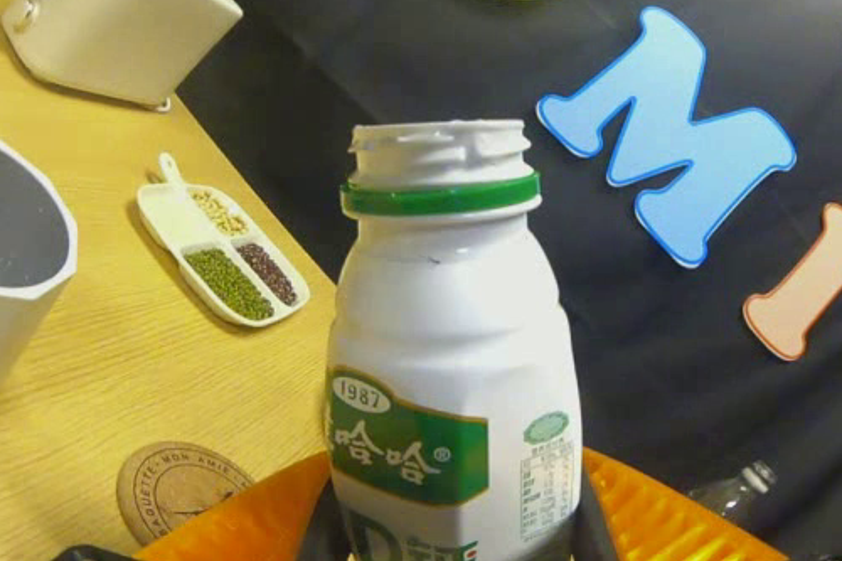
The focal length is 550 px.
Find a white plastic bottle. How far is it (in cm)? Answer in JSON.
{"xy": [450, 357], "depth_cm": 8.8}
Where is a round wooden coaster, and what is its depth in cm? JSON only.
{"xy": [181, 475], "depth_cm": 19.5}
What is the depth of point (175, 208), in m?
0.37
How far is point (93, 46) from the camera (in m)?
0.36
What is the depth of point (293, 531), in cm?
9.6
